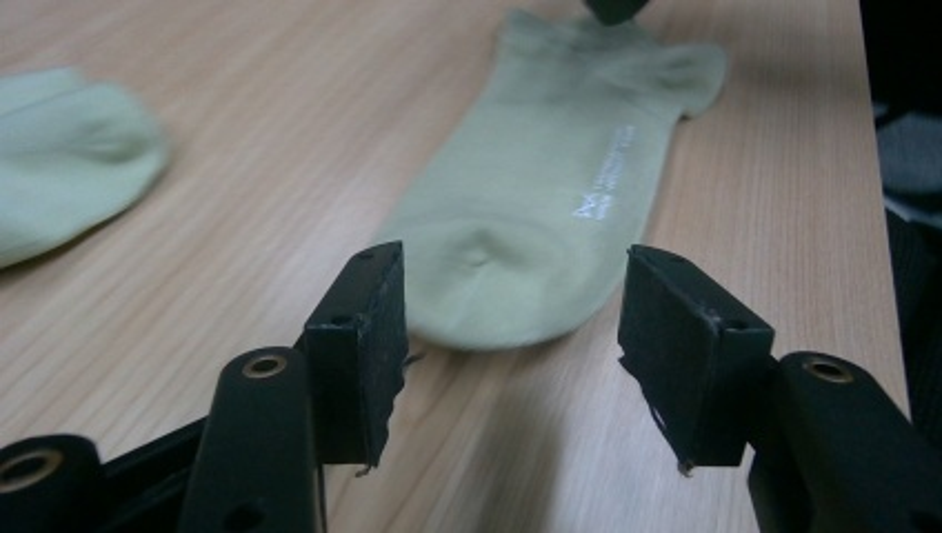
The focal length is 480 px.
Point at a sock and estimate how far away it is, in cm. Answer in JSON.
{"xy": [518, 216], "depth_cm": 15.2}
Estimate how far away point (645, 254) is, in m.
0.091
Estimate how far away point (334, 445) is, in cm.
7.2
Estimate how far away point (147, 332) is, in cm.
12.5
